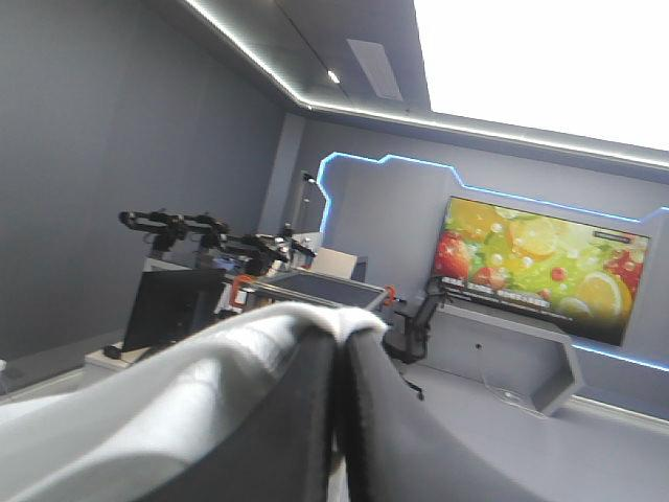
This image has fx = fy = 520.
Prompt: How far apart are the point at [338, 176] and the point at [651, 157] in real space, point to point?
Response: 1.50 meters

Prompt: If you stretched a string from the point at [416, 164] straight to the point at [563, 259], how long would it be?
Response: 0.95 meters

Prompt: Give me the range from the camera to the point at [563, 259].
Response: 2.81 meters

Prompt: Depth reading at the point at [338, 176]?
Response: 2.90 meters

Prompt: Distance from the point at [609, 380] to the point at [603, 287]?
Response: 0.59 meters

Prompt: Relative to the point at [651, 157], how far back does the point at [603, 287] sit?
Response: 0.53 meters

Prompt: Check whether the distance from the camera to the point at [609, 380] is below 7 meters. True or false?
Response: true

